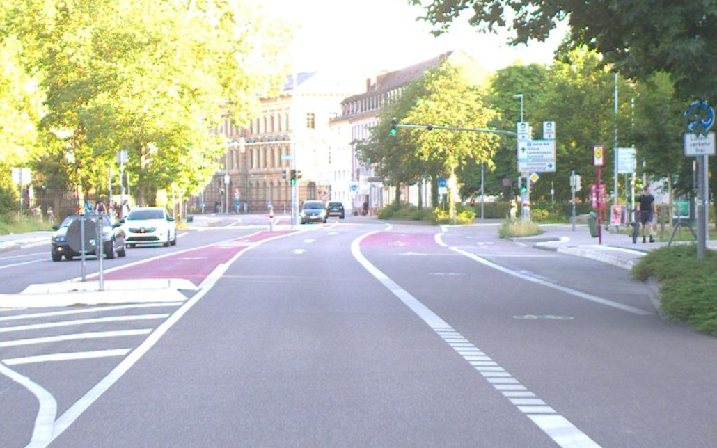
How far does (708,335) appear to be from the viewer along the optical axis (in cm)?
2716

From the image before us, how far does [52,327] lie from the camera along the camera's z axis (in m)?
27.8

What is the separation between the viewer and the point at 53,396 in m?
18.1

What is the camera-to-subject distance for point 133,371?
67.5 ft

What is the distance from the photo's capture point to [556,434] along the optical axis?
51.2ft

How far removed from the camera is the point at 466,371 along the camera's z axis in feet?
69.2

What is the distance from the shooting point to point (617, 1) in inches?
1322
